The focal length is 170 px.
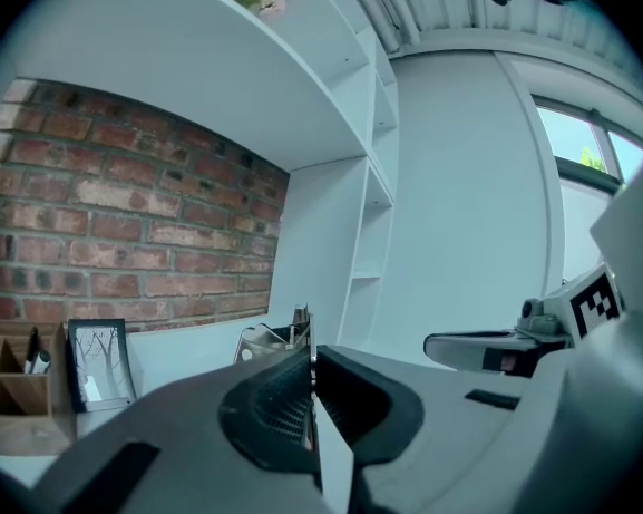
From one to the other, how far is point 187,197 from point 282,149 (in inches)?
9.65

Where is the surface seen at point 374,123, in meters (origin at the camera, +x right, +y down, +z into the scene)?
(0.215, -0.526, 0.555)

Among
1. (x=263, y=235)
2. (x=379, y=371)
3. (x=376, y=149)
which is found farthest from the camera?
(x=376, y=149)

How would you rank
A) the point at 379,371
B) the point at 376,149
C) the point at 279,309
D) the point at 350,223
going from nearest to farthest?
the point at 379,371 → the point at 350,223 → the point at 279,309 → the point at 376,149

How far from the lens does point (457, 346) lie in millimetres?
117

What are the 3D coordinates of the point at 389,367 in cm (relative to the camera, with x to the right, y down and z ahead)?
(3.3, 5.2, 6.8)

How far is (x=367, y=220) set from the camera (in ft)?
1.966

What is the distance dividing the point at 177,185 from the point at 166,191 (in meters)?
0.028

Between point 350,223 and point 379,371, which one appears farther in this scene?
point 350,223

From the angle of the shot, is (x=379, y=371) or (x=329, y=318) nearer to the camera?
(x=379, y=371)

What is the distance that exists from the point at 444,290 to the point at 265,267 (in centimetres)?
58.8

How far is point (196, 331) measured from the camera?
11.51 inches

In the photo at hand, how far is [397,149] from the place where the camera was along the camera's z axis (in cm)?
56.3

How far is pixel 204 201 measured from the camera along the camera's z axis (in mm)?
345

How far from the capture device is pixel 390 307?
21.99 inches

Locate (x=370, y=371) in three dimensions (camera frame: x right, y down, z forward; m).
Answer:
(0.023, 0.052, 0.066)

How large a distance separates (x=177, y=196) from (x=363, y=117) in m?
0.450

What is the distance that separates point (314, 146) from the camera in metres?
0.326

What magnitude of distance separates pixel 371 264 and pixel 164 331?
610mm

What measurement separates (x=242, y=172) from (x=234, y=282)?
0.313m

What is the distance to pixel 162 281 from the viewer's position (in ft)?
0.932

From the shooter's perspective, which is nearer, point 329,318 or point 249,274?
point 329,318

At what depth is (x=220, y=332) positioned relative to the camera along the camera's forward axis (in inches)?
13.26
